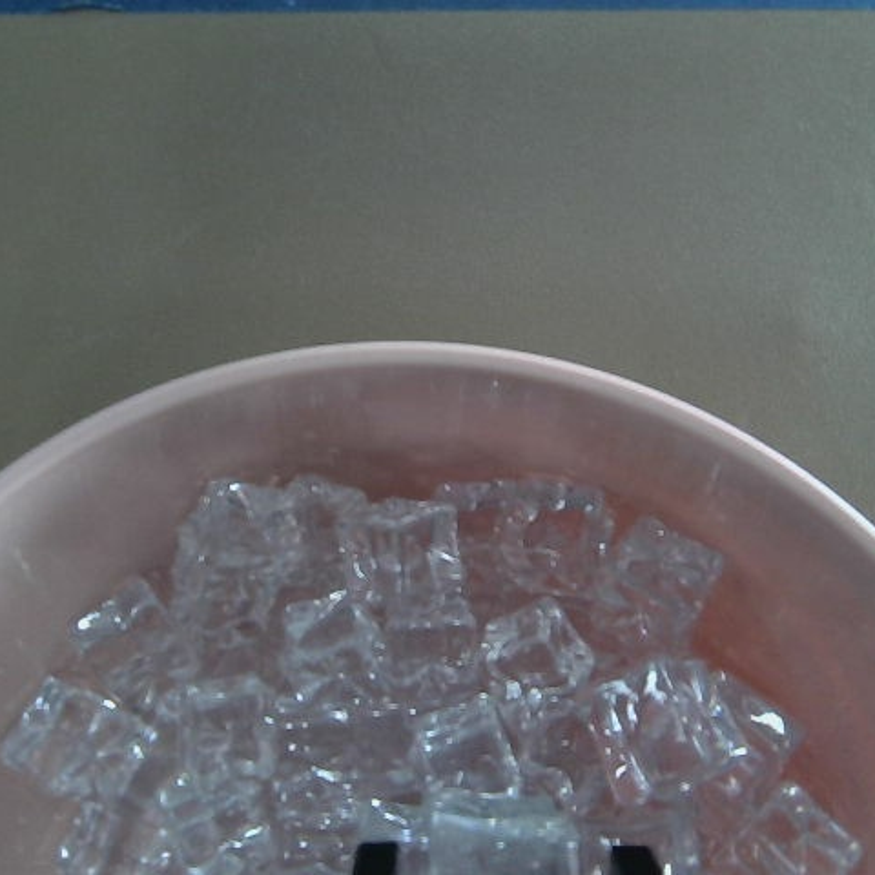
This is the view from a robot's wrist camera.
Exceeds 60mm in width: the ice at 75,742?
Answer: no
